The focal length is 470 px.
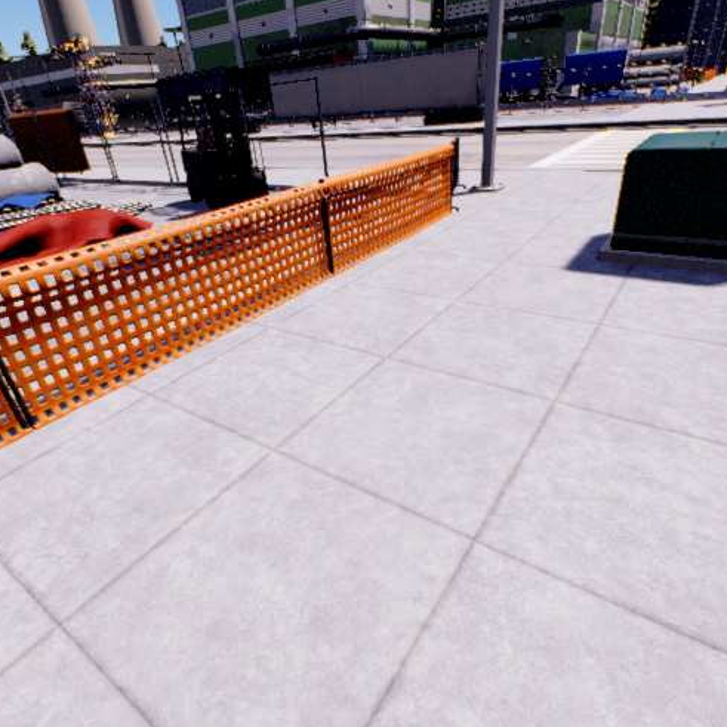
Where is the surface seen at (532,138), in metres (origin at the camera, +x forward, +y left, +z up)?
(18.76, -6.63, 8.84)

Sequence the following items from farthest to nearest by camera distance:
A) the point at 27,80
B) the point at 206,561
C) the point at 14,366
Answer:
the point at 27,80, the point at 14,366, the point at 206,561

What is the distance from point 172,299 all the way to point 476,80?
85.6 feet

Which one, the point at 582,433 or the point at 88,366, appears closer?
the point at 582,433

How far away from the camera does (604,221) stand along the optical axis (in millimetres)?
6538

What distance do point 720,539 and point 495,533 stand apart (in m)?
0.93

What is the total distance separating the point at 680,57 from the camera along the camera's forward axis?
53.0 m

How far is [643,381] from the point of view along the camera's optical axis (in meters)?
3.12

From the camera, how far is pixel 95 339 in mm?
3381

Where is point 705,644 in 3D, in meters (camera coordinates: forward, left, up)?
(1.68, -1.20, -0.99)

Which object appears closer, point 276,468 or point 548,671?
point 548,671

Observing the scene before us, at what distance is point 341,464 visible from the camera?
264cm

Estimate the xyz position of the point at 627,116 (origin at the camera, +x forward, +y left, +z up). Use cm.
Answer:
(2106, -1159, 1087)

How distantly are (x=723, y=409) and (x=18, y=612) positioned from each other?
3.74 m

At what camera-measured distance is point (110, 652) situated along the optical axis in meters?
1.80

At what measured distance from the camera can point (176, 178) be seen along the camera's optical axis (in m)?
13.7

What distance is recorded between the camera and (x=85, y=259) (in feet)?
10.3

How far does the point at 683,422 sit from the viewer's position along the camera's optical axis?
2.73m

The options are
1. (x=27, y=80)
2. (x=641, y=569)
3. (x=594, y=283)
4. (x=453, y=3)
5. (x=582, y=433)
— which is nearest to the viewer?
(x=641, y=569)

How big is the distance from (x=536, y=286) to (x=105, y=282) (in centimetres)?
378

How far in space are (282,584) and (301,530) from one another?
0.93 feet

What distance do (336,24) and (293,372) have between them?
1993 inches

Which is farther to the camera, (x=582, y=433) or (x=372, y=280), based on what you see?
(x=372, y=280)
